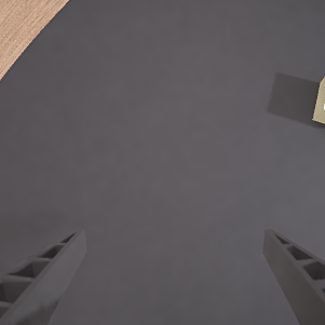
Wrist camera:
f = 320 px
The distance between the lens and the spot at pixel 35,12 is 132.3 centimeters.
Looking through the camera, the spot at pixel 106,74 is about 29.0 centimeters away.
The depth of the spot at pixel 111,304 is 26.6 centimeters.
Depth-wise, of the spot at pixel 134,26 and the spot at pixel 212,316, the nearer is the spot at pixel 212,316.
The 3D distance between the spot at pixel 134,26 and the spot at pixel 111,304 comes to 26.5 centimeters.
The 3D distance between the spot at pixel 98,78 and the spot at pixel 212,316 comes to 24.0 centimeters.
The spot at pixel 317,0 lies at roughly 25.3 centimeters from the camera.
